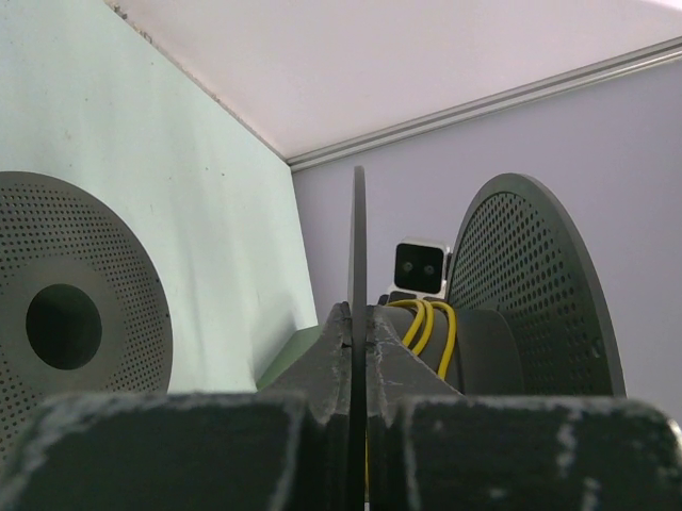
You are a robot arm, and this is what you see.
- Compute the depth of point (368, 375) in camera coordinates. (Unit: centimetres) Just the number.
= 8.7
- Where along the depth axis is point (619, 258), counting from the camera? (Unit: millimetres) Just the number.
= 840
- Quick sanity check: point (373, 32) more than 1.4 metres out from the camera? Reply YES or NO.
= NO
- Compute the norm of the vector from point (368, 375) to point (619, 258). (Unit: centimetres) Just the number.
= 91.9
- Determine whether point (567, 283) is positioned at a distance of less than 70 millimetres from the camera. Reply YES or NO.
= NO
